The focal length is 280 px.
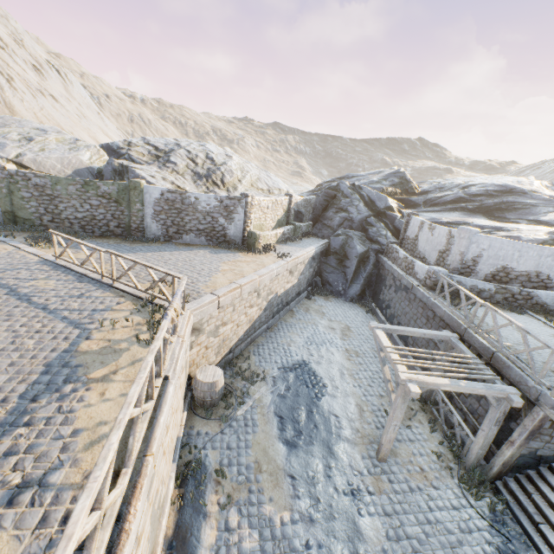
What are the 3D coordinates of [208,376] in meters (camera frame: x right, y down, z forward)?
(-2.31, 3.36, 9.30)

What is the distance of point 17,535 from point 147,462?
1486mm

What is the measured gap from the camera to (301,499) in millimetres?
7125

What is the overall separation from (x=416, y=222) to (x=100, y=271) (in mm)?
17441

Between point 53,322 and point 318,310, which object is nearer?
point 53,322

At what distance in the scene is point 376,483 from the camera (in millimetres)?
7766

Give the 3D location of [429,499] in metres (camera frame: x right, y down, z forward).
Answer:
(4.16, 6.05, 7.55)

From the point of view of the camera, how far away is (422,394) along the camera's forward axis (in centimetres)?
1119

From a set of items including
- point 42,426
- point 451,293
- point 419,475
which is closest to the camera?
point 42,426

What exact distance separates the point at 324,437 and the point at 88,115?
79055mm

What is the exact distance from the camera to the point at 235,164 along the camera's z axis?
25750mm

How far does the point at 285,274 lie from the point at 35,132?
1900 centimetres

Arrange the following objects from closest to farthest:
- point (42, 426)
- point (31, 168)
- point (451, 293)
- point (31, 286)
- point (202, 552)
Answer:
point (42, 426) → point (202, 552) → point (31, 286) → point (451, 293) → point (31, 168)

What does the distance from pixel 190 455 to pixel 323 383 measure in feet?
18.5

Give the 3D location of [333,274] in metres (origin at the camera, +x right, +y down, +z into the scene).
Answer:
(4.19, -0.16, 20.48)

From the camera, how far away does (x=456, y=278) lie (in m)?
13.3

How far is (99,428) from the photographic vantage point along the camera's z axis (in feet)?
15.5

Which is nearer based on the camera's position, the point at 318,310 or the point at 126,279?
the point at 126,279

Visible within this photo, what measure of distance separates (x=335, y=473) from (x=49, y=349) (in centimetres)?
809

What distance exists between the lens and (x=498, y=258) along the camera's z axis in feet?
43.0

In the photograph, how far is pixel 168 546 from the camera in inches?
233

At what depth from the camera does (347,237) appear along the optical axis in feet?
67.6

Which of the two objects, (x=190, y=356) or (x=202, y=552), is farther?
(x=190, y=356)
